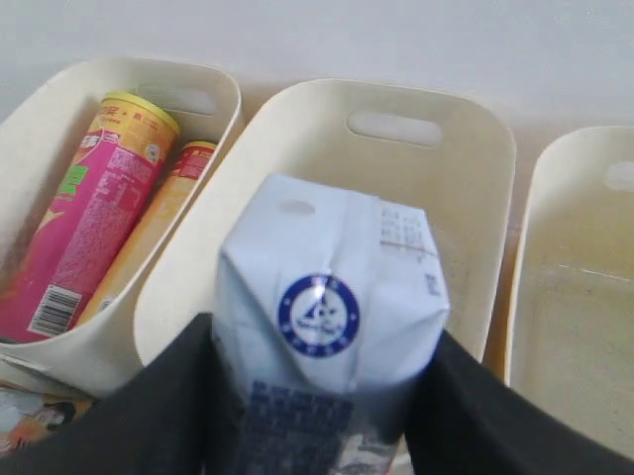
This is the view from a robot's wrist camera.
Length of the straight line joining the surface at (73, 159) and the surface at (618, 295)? Best guess: 17.2 inches.
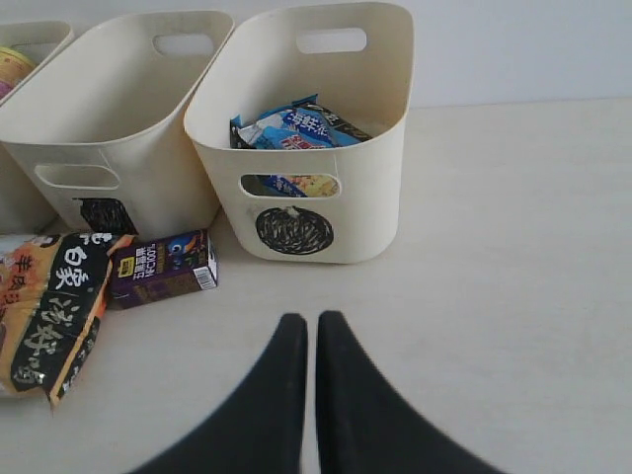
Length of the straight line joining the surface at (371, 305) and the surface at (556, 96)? Best guess: 14.4 inches.
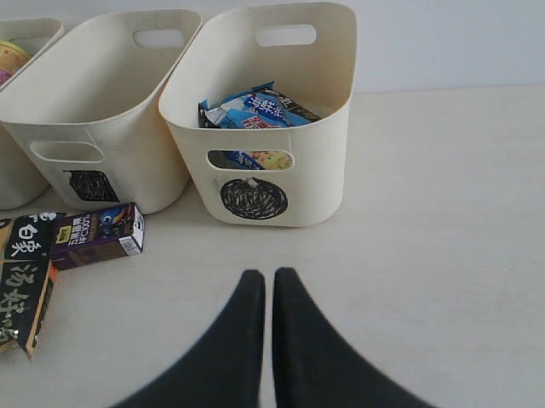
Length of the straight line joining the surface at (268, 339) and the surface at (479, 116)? Best guess: 20.8 inches.
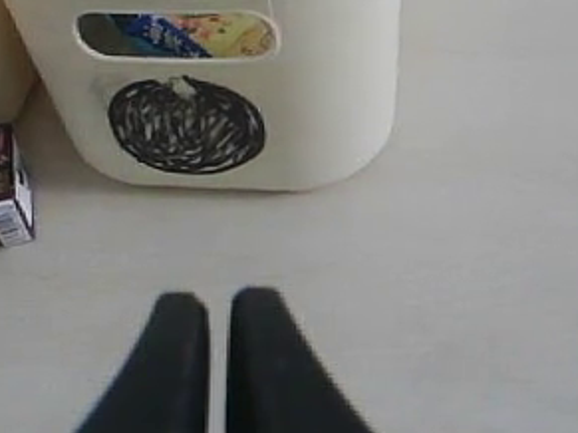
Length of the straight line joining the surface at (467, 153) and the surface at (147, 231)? Best guess: 5.9 inches.
